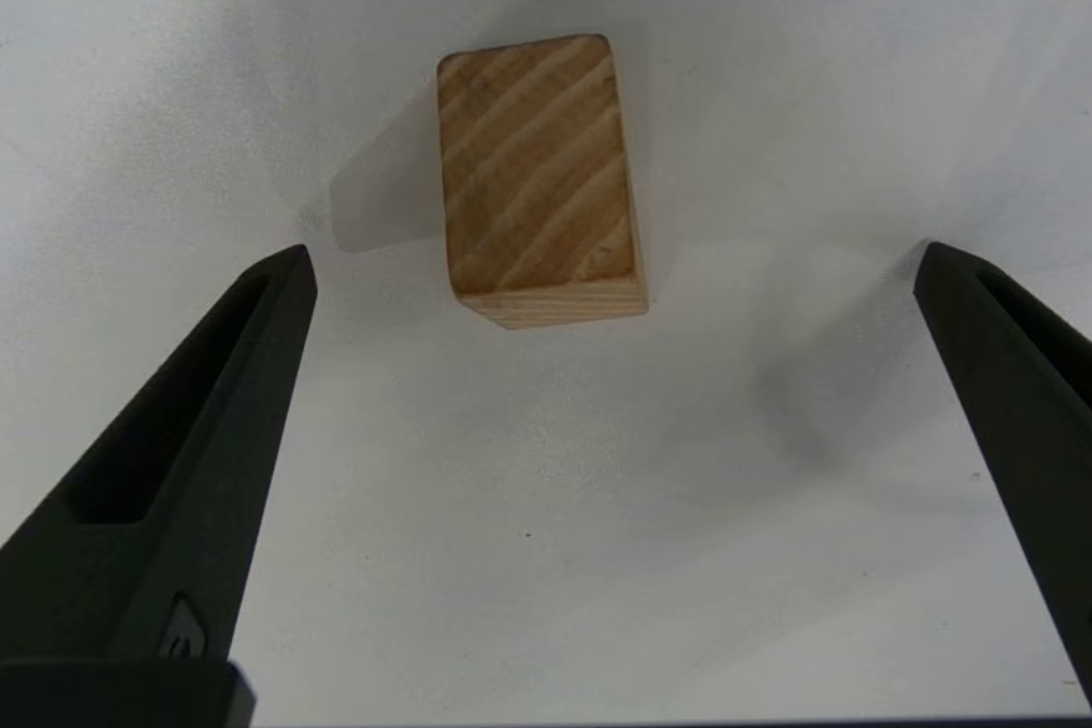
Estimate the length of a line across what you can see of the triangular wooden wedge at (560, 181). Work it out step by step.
Real span ≈ 2.5 cm
Opposite edges: (443, 198), (630, 171)
Apparent span = √((630 - 443)² + (198 - 171)²) = 189 px
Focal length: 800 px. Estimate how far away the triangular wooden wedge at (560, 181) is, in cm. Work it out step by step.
Depth = focal length · real span / apparent span = 800 · 2.5 / 189 = 10.6 cm
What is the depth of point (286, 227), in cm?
13.0
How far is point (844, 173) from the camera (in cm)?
12.0
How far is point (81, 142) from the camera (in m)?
0.12
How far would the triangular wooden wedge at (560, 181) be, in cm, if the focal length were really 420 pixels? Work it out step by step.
Depth = focal length · real span / apparent span = 420 · 2.5 / 189 = 5.6 cm
